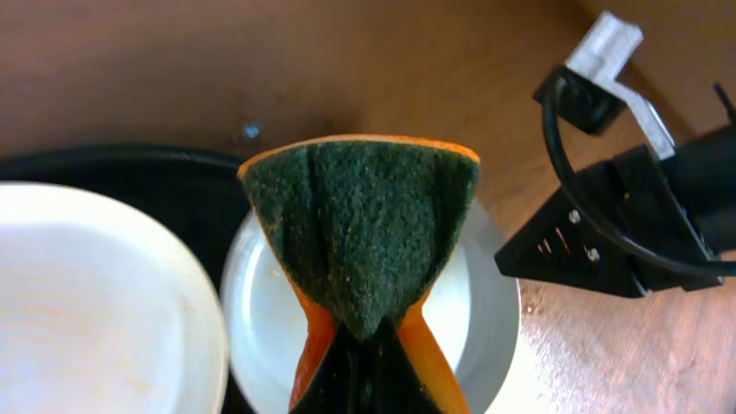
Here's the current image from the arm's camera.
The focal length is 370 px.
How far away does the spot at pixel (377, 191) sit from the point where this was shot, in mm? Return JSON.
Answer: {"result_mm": 91}
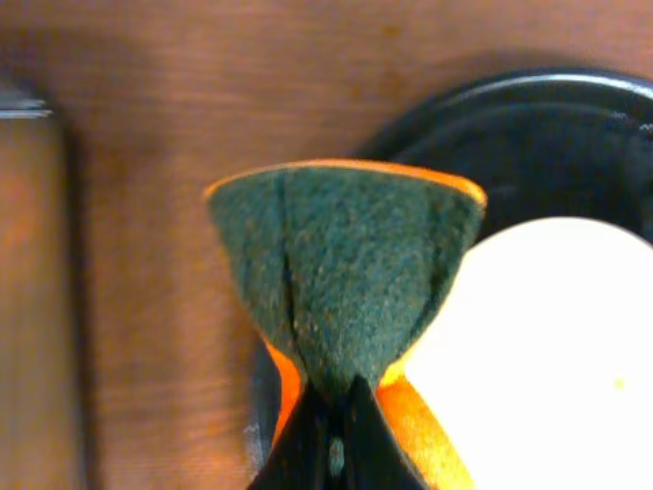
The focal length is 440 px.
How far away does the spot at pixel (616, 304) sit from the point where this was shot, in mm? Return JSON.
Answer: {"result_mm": 251}
